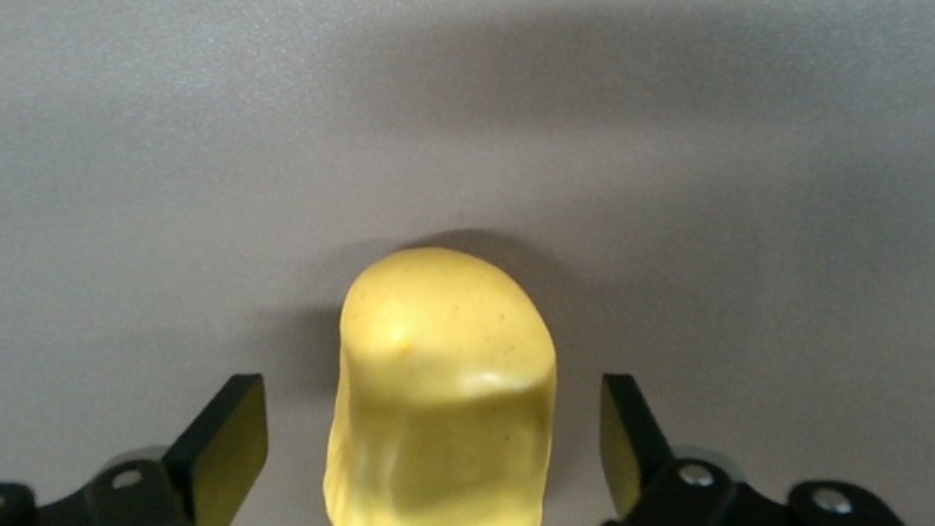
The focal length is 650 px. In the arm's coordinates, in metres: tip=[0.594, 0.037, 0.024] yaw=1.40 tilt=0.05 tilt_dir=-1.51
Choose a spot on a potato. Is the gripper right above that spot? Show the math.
Potato: pixel (438, 406)
Going straight down, the gripper lands at: (433, 423)
Gap right in the image ≈ 0.005 m
Gap up in the image ≈ 0.018 m
Image right, in the arm's axes = (cos(yaw), sin(yaw)) = (cos(1.40), sin(1.40)) = (0.170, 0.985)
Image up, in the arm's axes = (-sin(yaw), cos(yaw)) = (-0.985, 0.170)
Move = gap right · image right + gap up · image up = 0.005 · (0.170, 0.985) + 0.018 · (-0.985, 0.170) = (-0.017, 0.008) m
Target = tip + move = (0.594, 0.037) + (-0.017, 0.008) = (0.577, 0.045) m
Length of the move = √((-0.017)² + 0.008²) = 0.019 m
Lined up (within 0.02 m)? 0.019 < 0.02, so yes
